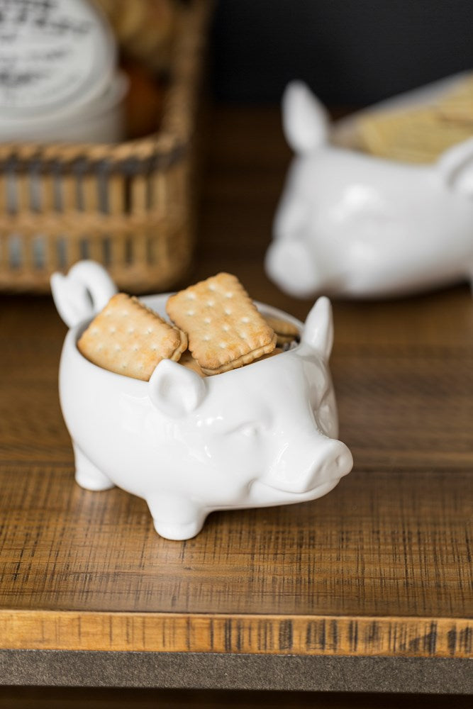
Is the square cracker at (130,338) farther from the camera than the spot at pixel (445,166)? True or false?
Answer:
false
From this vantage point, how far off is the white ceramic pig bowl at (201,421) in cm?
Answer:
about 73.5cm
Has the spot at pixel (177,132) got more than 60cm of space between it and the camera? True or false?
Answer:
true
Quick sanity check: the spot at pixel (471,264) more than 42cm out from the camera? True or false?
Answer:
true
Estimate the camera's range to the spot at pixel (458,267). I need it in cm.
Answer:
about 103.4cm
